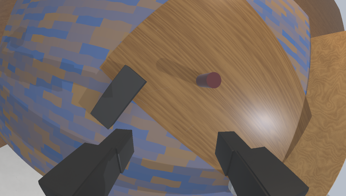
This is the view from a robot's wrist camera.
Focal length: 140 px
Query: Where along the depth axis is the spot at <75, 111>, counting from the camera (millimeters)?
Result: 226 mm
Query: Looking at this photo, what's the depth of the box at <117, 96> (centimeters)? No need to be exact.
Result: 20 cm
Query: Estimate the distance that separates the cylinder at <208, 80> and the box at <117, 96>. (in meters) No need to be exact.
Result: 0.14 m
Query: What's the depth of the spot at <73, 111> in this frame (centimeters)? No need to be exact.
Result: 23 cm
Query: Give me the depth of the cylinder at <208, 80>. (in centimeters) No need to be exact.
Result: 19 cm
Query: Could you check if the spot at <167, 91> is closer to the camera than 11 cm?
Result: no
